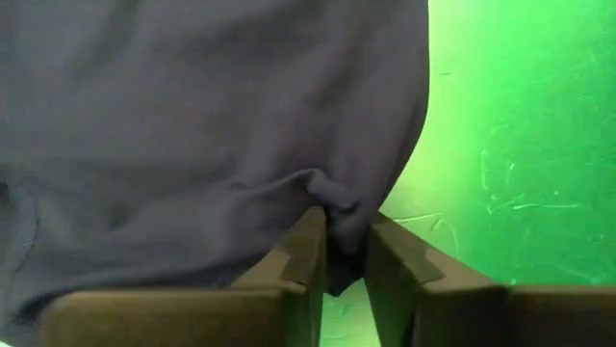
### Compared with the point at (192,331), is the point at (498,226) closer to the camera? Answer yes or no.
No.

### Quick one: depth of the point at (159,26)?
~0.108 metres.

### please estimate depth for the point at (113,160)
~0.107 metres.

